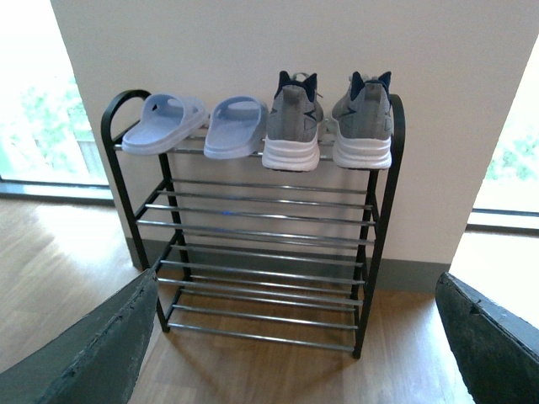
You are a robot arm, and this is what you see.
true width of the sneaker at pixel x=290, y=147:
76 mm
the sneaker at pixel x=290, y=147 length estimate:
128 mm
